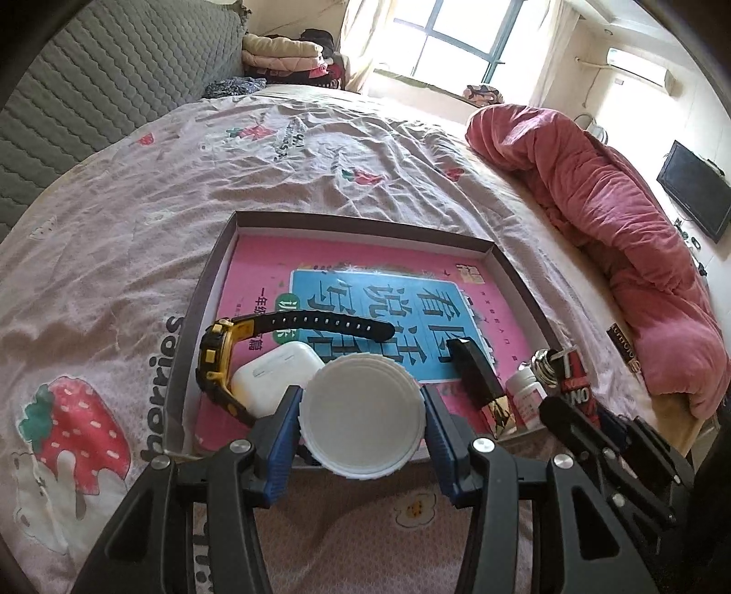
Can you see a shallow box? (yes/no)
Yes
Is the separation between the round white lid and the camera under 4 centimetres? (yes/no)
No
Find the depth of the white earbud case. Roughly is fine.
15 centimetres
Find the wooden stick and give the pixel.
I can't spot any wooden stick.
